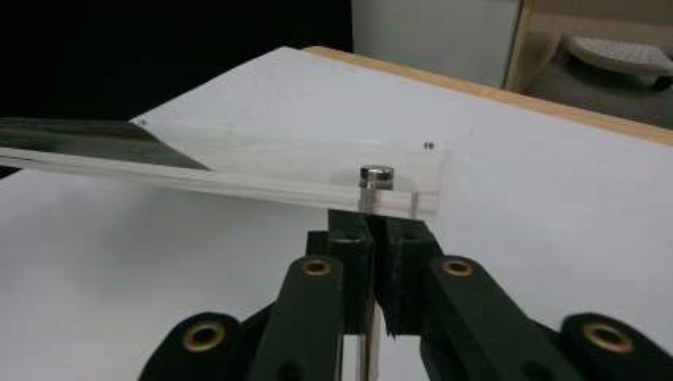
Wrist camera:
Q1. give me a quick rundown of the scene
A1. A dark two-finger gripper reaches over a table covered in white paper. Just ahead of it is a clear sheet with a shiny metal pin near its right end. The background has a black area on the left and some pale furniture on the right.

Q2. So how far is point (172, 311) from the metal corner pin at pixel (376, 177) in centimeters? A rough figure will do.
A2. 18 cm

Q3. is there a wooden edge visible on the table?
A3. Yes, along the far side.

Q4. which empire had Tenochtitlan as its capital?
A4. Tenochtitlan was the capital of the Aztec Empire.

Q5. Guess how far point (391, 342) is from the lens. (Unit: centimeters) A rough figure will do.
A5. It's about 18 cm away.

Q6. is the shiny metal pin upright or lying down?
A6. Upright

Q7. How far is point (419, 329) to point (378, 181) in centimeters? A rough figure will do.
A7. Just about 4 cm.

